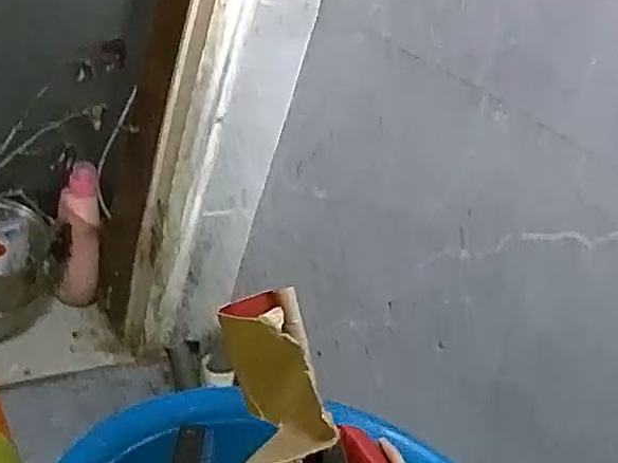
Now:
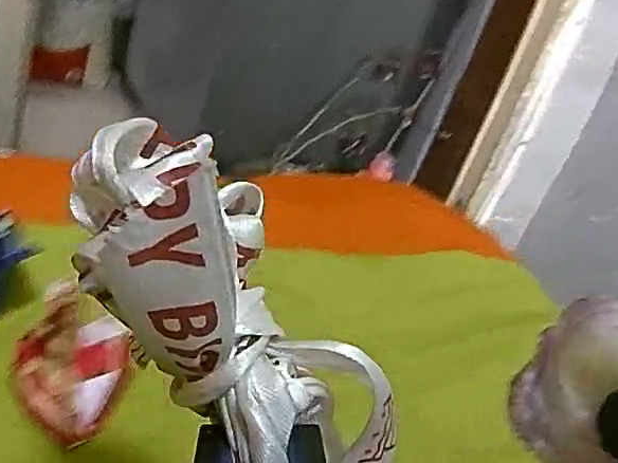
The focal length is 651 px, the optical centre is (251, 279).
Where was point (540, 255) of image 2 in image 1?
[274, 247]
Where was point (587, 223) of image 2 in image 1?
[315, 200]
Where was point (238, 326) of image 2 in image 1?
out of view
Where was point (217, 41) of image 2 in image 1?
out of view
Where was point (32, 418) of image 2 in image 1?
out of view
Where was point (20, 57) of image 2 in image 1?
out of view
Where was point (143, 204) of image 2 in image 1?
out of view
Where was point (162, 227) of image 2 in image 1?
out of view
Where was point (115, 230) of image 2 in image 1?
out of view
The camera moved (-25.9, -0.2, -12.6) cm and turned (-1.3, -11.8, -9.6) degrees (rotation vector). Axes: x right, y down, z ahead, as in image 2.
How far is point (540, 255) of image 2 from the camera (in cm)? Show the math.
Match in image 1: (274, 247)
Lens distortion: too large to triangulate
Depth by eye ≈ 101.2 cm
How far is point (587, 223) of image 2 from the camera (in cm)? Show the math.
Match in image 1: (315, 200)
Lens distortion: too large to triangulate
Depth by eye ≈ 91.9 cm
